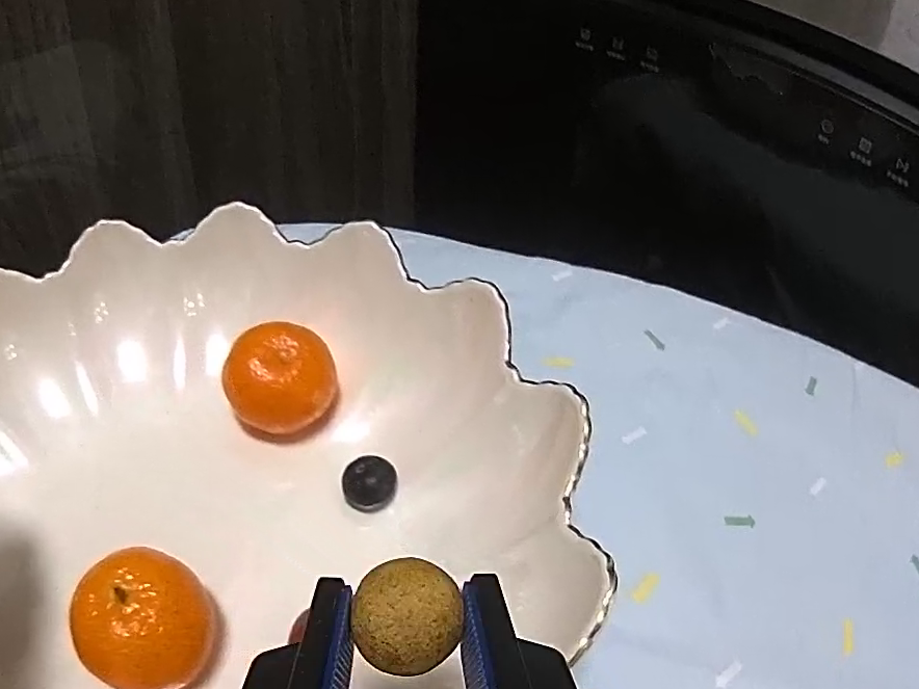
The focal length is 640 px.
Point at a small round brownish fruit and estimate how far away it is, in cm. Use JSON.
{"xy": [404, 614], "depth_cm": 10.6}
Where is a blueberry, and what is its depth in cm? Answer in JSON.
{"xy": [368, 484], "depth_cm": 23.4}
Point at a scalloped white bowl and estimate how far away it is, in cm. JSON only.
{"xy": [9, 324], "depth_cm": 24.1}
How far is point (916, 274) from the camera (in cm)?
30.8
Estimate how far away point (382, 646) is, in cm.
10.6
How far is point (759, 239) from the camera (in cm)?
39.2
